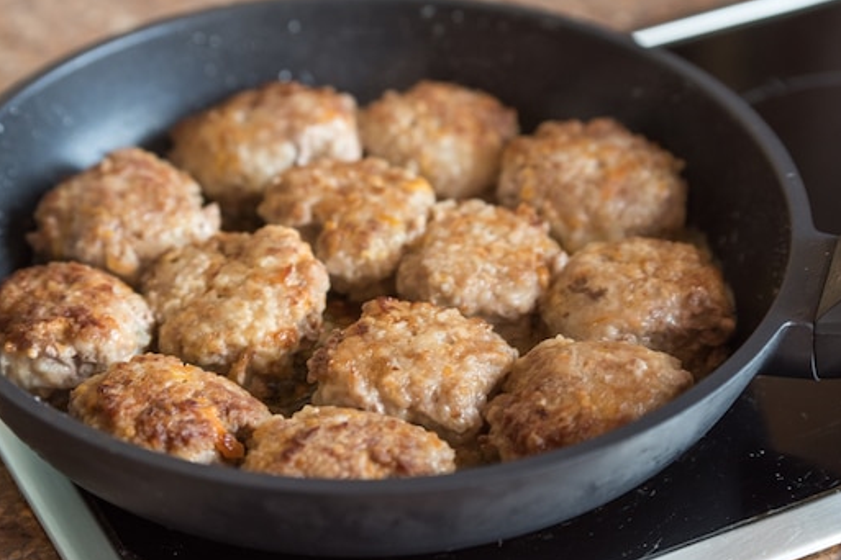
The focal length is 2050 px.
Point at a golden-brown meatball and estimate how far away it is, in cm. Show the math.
Pixel: (346, 446)
Opposite edges: (250, 442), (453, 451)
Apparent size = √((453 − 250)² + (451 − 442)²) = 203 px
Real size ≈ 6.3 cm
Distance = focal length × real size ÷ apparent size = 2050 × 6.3 ÷ 203 = 63.6 cm
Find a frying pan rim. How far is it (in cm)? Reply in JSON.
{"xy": [281, 482], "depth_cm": 60.1}
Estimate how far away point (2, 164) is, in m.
0.79
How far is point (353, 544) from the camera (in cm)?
62.3
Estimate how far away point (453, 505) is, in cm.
60.3
